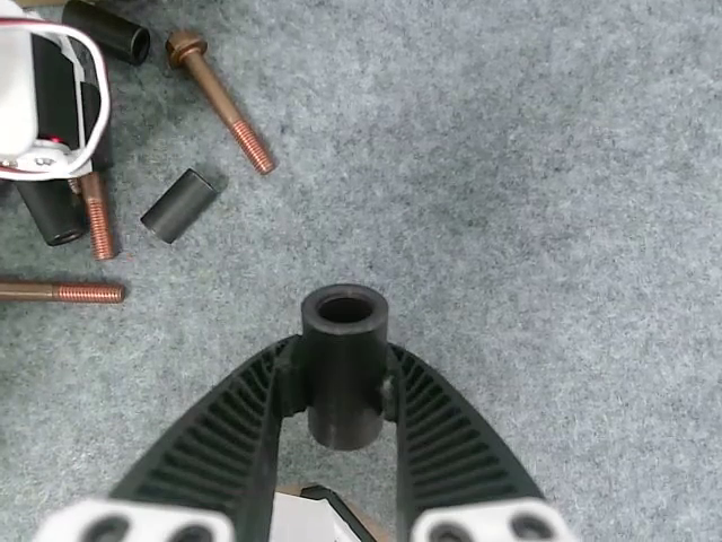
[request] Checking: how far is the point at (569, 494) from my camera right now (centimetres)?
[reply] approx. 27.6 cm
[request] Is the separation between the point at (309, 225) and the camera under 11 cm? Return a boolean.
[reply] false
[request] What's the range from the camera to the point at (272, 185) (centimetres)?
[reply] approx. 25.8 cm
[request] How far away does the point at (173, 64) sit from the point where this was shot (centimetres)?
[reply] approx. 24.5 cm
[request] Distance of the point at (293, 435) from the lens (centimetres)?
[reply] approx. 25.9 cm
